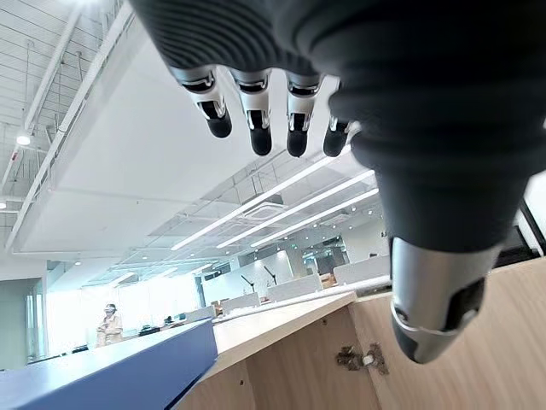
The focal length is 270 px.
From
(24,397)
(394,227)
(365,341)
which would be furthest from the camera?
(365,341)

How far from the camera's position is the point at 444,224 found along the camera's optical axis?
0.058 meters

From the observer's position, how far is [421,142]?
52 millimetres

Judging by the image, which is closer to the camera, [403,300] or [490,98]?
[490,98]

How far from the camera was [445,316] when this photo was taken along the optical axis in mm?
70

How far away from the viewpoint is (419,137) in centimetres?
5.2

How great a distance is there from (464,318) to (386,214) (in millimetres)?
33

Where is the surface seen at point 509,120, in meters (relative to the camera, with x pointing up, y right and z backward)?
(0.017, 0.040, -0.046)

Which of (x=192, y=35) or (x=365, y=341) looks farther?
(x=365, y=341)

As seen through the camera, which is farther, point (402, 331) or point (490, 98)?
point (402, 331)

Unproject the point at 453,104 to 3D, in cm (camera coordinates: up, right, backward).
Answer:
(2.0, 3.1, -4.7)

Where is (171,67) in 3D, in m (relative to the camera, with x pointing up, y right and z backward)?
(0.054, -0.038, -0.094)

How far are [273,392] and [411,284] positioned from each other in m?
0.653

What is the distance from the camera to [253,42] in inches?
2.82

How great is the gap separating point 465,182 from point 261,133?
0.160 m

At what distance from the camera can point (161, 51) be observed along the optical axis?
8.6cm

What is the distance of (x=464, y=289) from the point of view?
0.065 m

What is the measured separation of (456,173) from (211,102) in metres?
0.144

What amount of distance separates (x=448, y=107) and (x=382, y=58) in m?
0.015

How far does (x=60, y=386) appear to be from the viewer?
0.125m

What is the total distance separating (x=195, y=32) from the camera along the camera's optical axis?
0.073 m

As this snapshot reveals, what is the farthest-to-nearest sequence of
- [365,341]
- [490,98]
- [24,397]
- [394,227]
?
1. [365,341]
2. [24,397]
3. [394,227]
4. [490,98]

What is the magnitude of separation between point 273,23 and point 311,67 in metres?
0.020
